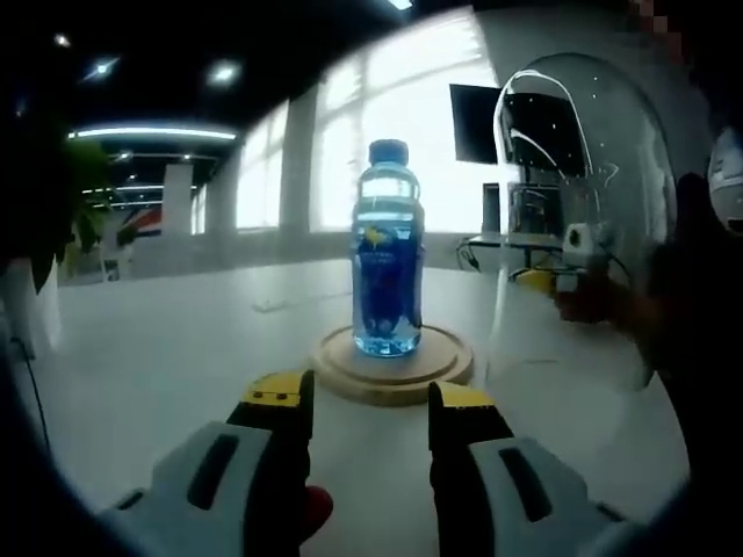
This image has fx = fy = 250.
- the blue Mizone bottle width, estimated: 6.5 cm
